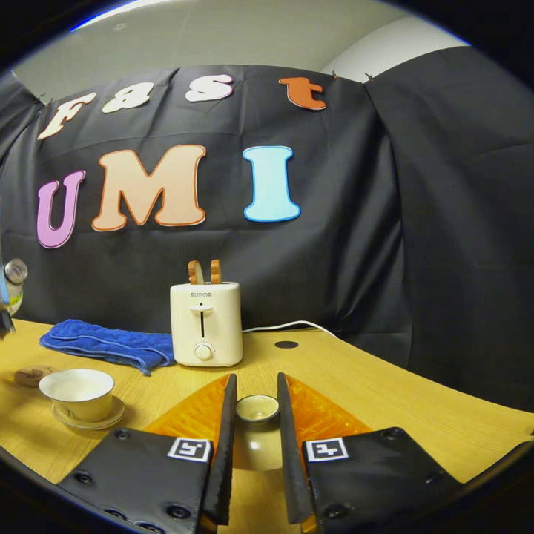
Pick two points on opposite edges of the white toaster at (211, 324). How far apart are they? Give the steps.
Physical size ≈ 13.0 cm
Edge pixels: (171, 326), (241, 323)
Size in pixels = √((241 − 171)² + (326 − 323)²) = 70 px
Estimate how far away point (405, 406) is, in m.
0.21
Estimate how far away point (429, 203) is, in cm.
56.0
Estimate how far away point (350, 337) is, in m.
0.70
